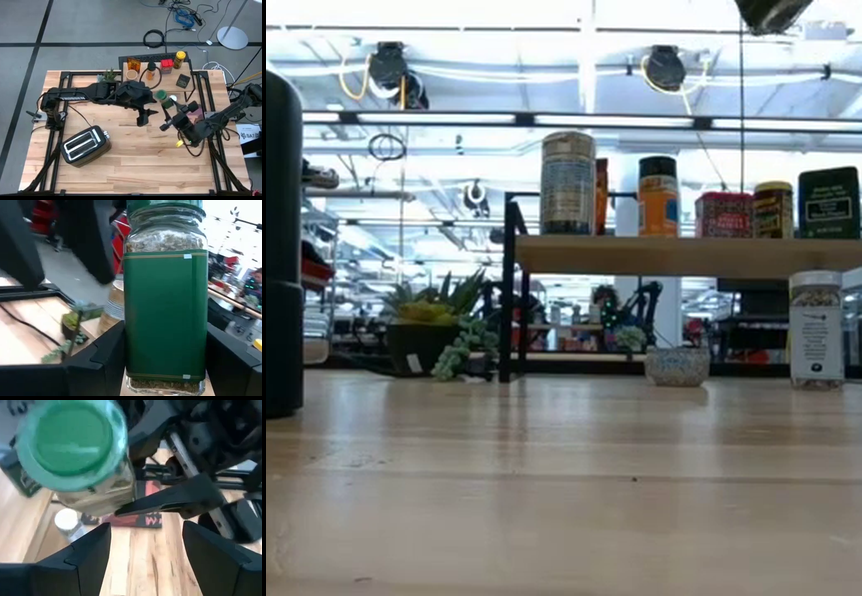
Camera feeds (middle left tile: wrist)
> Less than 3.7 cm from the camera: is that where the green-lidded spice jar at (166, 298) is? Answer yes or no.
no
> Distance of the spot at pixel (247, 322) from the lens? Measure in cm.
228.5 cm
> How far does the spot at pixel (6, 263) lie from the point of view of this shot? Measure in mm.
76 mm
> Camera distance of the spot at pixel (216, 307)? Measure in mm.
2490 mm
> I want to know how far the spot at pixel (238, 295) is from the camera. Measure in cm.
245.1 cm
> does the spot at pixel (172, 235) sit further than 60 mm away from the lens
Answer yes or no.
yes
